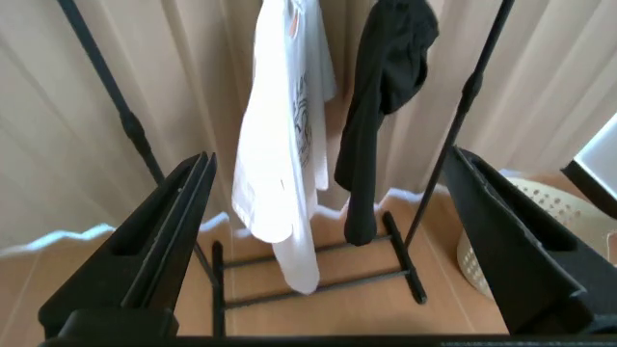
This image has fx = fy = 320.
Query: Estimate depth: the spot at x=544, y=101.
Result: 116.7 centimeters
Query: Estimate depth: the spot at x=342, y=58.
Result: 89.2 centimeters
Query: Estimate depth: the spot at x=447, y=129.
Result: 117.5 centimeters
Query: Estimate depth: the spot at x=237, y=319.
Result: 118.8 centimeters
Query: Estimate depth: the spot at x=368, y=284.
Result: 125.8 centimeters
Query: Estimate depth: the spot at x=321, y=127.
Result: 80.9 centimeters
